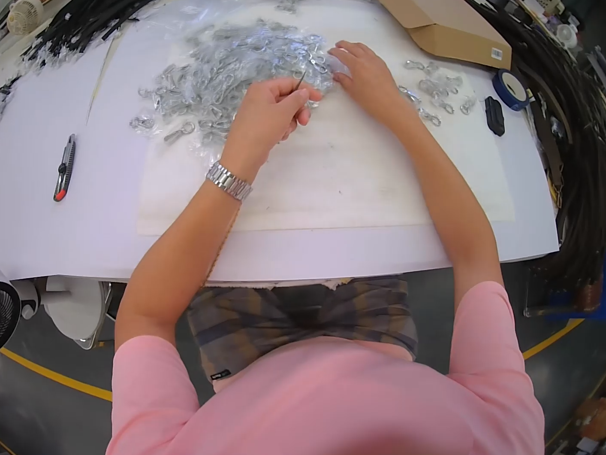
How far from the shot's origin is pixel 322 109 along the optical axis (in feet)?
1.386

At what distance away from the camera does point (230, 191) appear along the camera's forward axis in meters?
0.284

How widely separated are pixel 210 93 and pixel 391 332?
56.0cm

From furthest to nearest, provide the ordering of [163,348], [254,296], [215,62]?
1. [254,296]
2. [215,62]
3. [163,348]

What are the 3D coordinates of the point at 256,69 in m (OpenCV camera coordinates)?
(-0.069, -0.260, 0.371)

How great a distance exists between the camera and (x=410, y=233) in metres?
0.380

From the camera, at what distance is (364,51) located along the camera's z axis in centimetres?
39.4

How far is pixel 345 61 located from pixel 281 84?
16.4 centimetres

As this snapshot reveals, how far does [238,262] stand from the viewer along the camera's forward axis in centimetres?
37.1

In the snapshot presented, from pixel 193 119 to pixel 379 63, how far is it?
0.344 meters

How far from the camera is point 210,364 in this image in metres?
0.457

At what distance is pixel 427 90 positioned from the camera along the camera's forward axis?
0.456 metres

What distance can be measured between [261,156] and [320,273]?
0.605 ft

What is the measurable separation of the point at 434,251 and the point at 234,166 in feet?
1.057

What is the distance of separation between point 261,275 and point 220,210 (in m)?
0.126

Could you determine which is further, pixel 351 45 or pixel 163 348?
pixel 351 45

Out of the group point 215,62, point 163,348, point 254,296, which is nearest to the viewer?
point 163,348

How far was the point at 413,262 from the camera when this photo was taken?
37.9cm

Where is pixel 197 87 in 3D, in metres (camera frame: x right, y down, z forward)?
(-0.182, -0.252, 0.394)

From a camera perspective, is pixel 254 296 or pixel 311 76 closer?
pixel 311 76

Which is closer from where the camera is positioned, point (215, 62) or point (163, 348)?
point (163, 348)

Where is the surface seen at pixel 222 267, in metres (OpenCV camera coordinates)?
(-0.118, 0.059, 0.371)

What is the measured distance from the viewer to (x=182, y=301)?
29.7 centimetres
